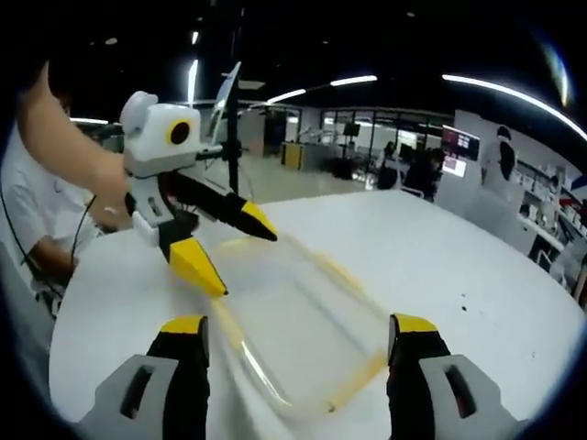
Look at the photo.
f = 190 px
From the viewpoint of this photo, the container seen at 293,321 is 20.1 centimetres away.
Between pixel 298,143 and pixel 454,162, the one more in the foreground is pixel 454,162.
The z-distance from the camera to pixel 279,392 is 12.2 centimetres.
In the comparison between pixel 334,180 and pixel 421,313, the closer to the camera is pixel 421,313.
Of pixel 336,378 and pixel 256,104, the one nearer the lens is pixel 336,378.
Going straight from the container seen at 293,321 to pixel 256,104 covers 586.0 centimetres.
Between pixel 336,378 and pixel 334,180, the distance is 413.7 centimetres.
